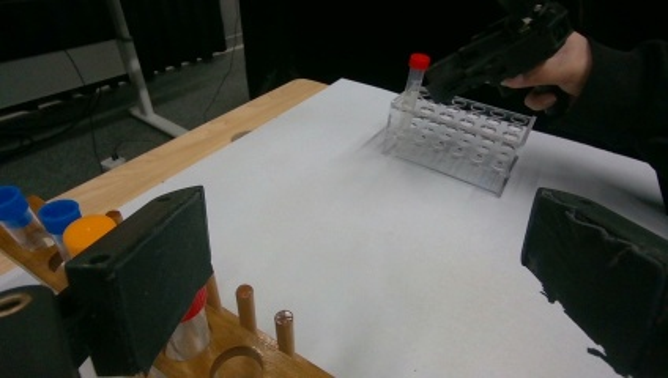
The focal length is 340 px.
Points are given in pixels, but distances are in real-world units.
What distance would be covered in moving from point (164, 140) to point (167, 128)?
7.5 cm

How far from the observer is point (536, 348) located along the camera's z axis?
0.254 m

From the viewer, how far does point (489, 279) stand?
0.302m

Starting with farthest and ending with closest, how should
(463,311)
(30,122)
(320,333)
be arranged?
(30,122), (463,311), (320,333)

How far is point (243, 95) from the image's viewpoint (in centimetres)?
203.0

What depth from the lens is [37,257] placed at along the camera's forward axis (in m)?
0.189

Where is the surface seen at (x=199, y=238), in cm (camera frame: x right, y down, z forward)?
(-3.4, 1.2, 8.6)

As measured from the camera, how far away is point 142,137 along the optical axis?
1.595 meters

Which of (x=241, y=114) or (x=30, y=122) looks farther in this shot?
(x=30, y=122)

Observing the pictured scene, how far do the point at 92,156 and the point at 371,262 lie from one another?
1.593 metres

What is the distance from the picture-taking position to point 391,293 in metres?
0.285

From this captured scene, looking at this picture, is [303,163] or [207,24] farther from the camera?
[207,24]

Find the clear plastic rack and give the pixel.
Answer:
[463, 145]

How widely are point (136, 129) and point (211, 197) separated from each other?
61.24 inches

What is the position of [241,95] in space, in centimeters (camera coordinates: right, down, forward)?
(-55.1, -56.5, 204.1)

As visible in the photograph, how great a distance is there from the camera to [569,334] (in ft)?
0.868

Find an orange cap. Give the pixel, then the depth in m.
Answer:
(87,232), 0.152 m

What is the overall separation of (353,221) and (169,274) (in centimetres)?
28.4

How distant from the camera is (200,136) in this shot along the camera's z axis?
0.501 metres
